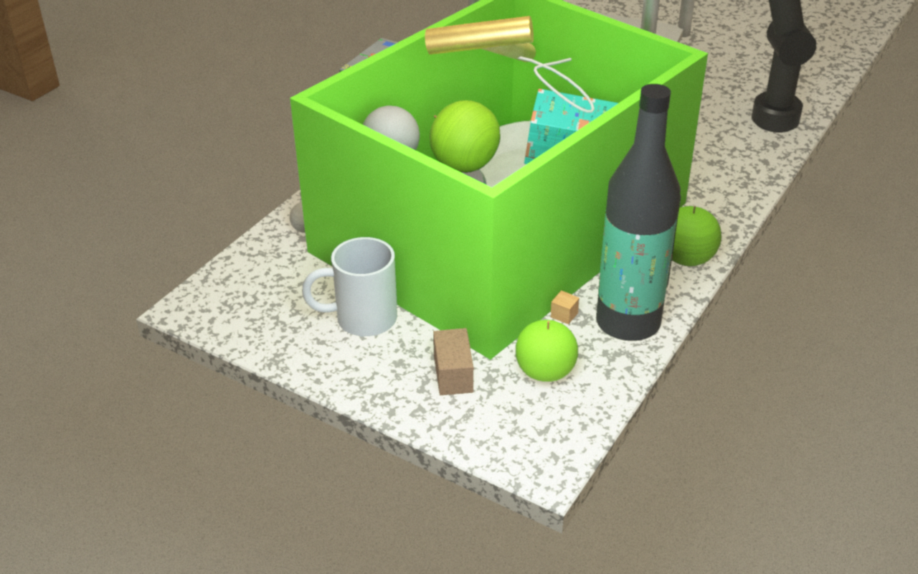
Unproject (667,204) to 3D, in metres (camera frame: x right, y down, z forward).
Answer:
(0.216, -0.085, 1.177)

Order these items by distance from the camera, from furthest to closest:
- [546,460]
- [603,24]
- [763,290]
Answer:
[763,290]
[603,24]
[546,460]

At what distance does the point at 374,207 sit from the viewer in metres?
1.274

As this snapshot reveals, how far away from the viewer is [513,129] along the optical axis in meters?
1.528

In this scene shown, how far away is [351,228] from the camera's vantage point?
4.355 ft

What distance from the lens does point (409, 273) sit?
129.1 centimetres

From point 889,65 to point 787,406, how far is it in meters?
1.549

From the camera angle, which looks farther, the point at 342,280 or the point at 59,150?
the point at 59,150

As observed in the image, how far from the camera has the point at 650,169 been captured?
1.161 m

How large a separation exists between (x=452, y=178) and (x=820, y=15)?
1045mm

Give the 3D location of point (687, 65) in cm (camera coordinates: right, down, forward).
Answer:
(26.9, -26.0, 133.5)

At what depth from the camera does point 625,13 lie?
1929 millimetres

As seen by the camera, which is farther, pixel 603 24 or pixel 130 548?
pixel 130 548

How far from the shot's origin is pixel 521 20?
1162 mm

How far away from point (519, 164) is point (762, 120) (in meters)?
0.394

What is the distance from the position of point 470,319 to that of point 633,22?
0.825 metres

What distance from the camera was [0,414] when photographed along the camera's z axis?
7.510 ft
